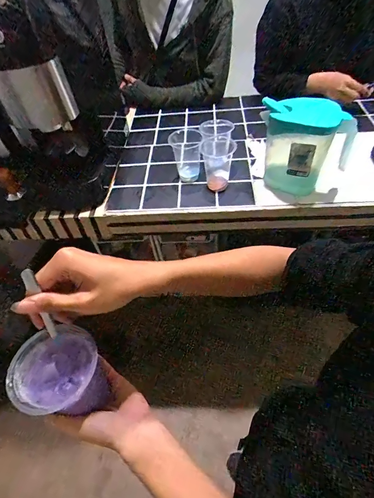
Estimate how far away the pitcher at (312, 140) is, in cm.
71.1
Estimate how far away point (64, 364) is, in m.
0.291
